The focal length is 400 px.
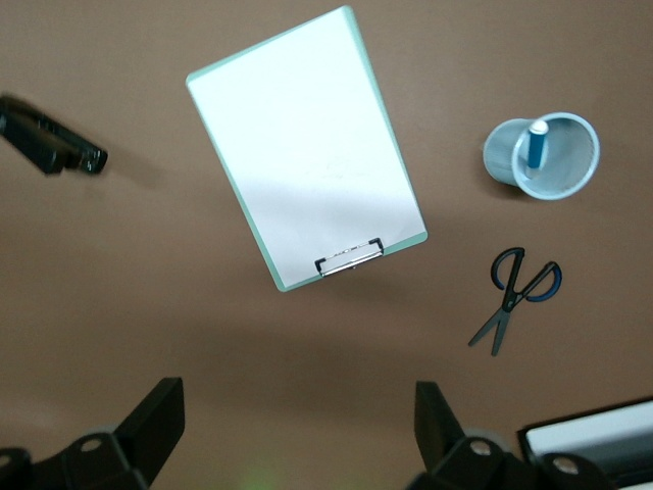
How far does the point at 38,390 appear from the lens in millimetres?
624

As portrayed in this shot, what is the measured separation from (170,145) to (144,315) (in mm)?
254

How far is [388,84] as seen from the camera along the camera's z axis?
490 millimetres

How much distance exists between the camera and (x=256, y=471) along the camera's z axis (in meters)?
0.647

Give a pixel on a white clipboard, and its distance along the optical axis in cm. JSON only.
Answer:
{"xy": [306, 149], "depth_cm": 51.2}

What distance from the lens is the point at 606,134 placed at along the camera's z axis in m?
0.494

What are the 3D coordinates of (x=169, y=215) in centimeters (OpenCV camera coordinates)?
(-22.0, -4.3, 54.4)

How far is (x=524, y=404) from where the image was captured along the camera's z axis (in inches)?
23.46

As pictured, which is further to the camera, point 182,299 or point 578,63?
point 182,299

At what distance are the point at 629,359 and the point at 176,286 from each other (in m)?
0.668

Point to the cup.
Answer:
[543, 155]

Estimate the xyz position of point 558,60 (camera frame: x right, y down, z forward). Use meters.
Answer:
(0.279, -0.226, 0.475)

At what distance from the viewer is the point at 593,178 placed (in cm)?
50.9

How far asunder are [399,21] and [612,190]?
0.350m

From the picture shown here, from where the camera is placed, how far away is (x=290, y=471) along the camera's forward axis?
0.644 metres

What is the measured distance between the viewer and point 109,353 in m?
0.603

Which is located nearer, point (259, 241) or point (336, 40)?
point (336, 40)

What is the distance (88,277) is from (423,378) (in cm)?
51.8

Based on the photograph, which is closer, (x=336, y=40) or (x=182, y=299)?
(x=336, y=40)
